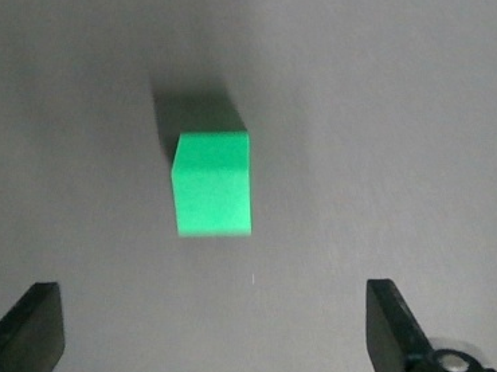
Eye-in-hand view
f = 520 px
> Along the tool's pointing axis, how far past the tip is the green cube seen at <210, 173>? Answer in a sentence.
In the gripper's forward direction, the gap from the tips to the green cube seen at <210, 173> measures 7.5cm.
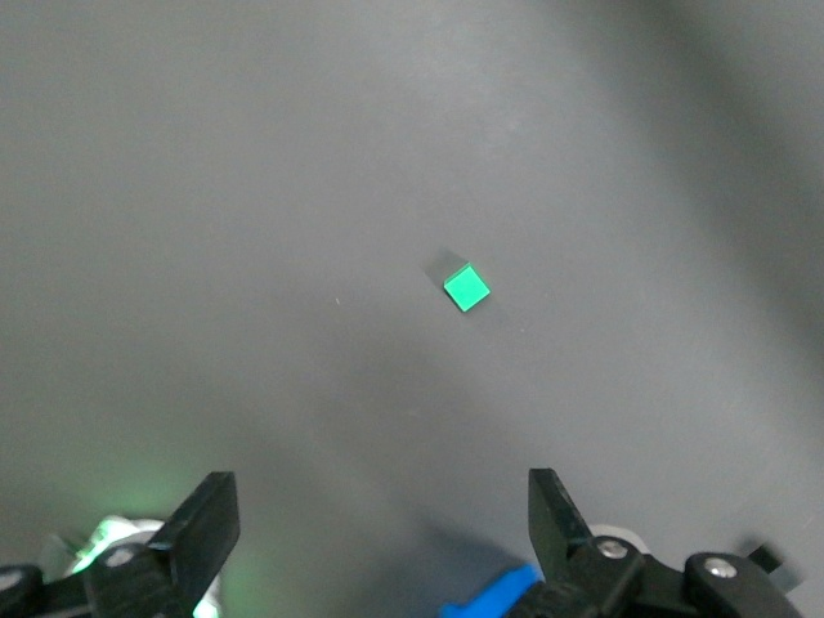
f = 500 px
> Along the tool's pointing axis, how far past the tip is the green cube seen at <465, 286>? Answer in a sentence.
In the gripper's forward direction, the gap from the tips to the green cube seen at <465, 286> measures 38.5cm.
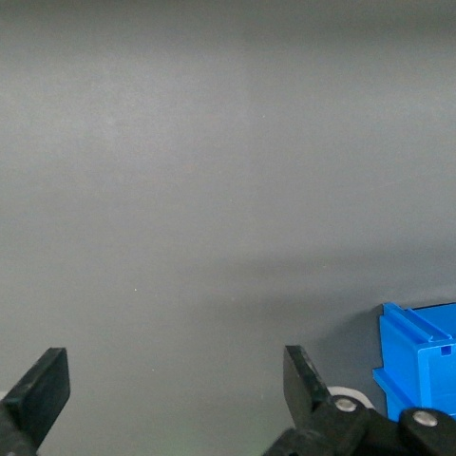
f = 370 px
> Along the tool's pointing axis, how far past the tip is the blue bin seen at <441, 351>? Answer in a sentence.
In the gripper's forward direction, the gap from the tips to the blue bin seen at <441, 351> measures 29.3cm.
